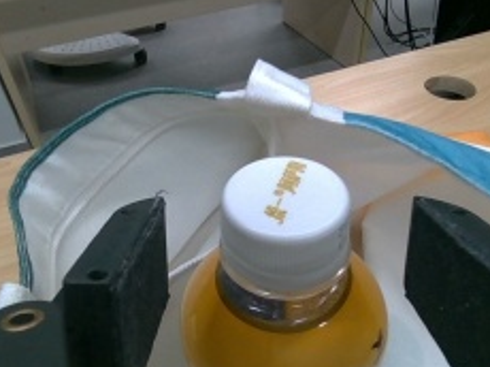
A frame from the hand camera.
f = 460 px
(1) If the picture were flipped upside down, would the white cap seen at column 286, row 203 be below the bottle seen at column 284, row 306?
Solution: Yes.
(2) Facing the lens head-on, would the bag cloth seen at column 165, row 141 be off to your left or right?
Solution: Right.
